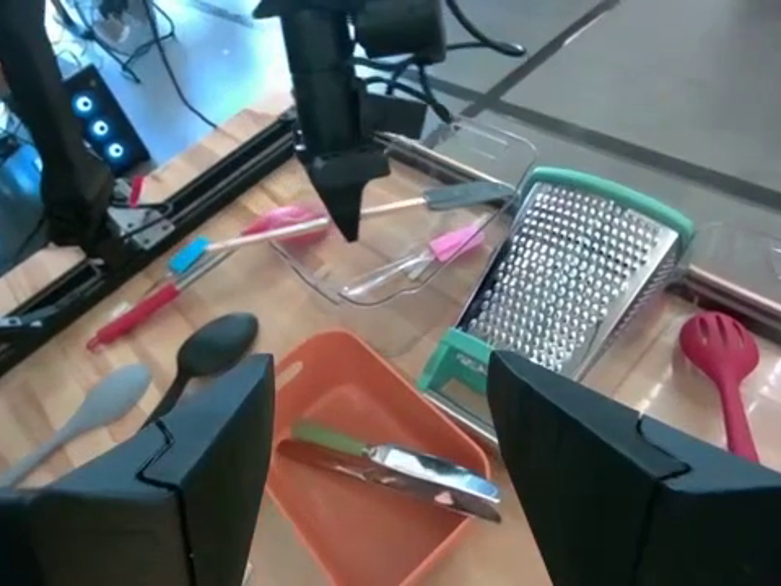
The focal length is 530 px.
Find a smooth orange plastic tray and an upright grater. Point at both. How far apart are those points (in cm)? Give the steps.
Smooth orange plastic tray: pixel (370, 399), depth ≈ 50.3 cm
Upright grater: pixel (571, 293), depth ≈ 42.5 cm
Difference across the image ≈ 18.8 cm
Depth difference = 50.3 - 42.5 = 7.8 cm
Straight-line distance = sqrt(difference across the image^2 + depth difference^2) = sqrt(18.8^2 + 7.8^2) = 20.4 cm
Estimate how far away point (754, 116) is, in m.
1.768
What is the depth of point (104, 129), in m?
2.280
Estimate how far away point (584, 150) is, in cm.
185.5
